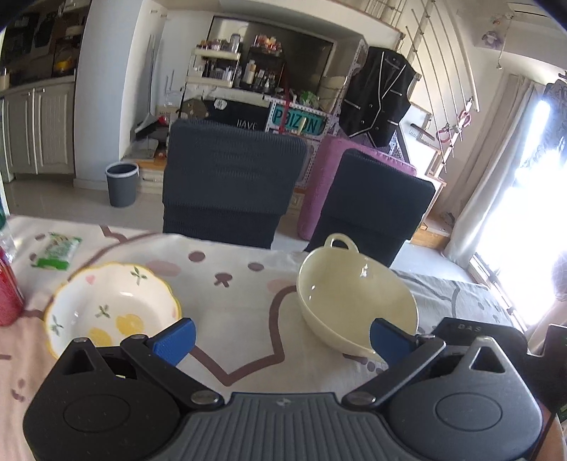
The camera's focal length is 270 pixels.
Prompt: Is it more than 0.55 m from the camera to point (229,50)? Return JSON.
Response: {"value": true}

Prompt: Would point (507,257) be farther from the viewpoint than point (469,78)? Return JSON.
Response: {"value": true}

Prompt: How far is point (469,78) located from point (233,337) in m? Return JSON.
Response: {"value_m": 2.44}

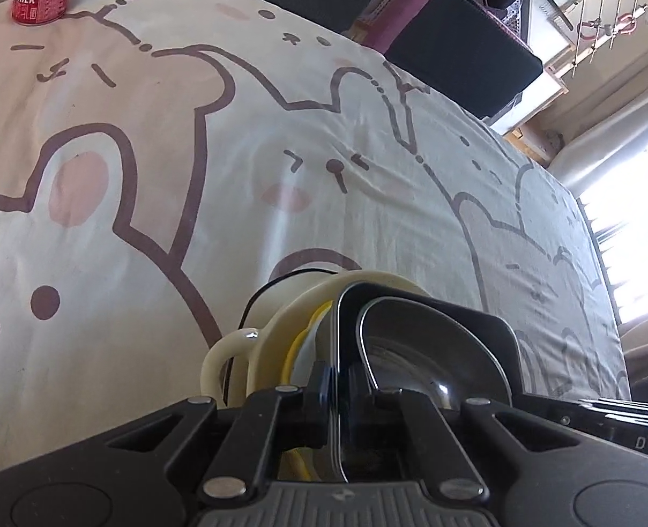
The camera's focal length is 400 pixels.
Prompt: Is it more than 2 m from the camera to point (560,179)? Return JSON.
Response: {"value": true}

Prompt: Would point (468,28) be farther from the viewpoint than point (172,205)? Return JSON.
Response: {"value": true}

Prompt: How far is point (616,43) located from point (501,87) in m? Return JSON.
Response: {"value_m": 2.19}

